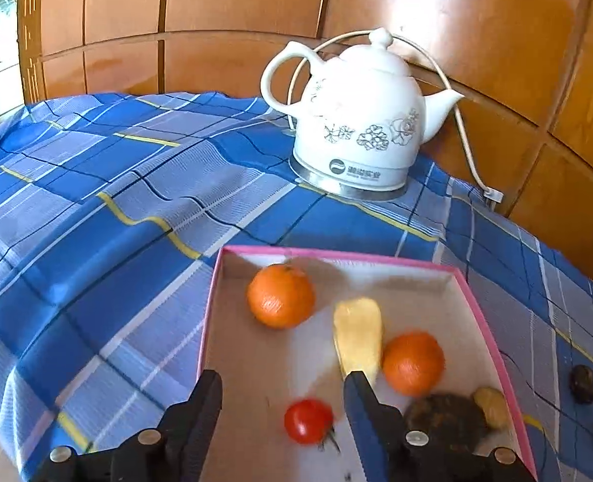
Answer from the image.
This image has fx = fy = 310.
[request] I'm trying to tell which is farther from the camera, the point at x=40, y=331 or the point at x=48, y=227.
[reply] The point at x=48, y=227.
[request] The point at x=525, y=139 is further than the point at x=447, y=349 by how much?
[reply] About 0.177 m.
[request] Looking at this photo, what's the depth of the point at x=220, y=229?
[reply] About 0.268 m.
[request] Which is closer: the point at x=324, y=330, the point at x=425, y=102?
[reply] The point at x=324, y=330.
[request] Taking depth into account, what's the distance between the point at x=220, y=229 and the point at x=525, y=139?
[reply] About 0.471 m.
